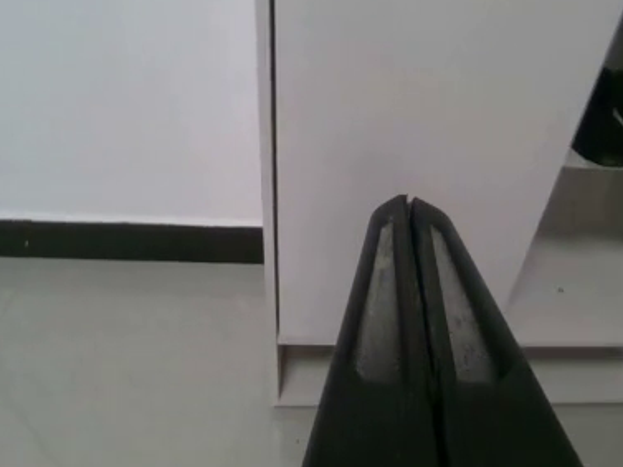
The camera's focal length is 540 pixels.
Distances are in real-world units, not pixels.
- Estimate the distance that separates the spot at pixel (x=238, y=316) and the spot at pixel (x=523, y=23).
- roughly 57.4 cm
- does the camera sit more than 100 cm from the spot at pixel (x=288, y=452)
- no
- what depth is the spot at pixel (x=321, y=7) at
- roughly 35.1 cm
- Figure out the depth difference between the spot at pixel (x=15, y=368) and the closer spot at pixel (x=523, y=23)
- roughly 37.7 cm
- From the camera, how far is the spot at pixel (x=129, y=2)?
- roughly 63.9 cm
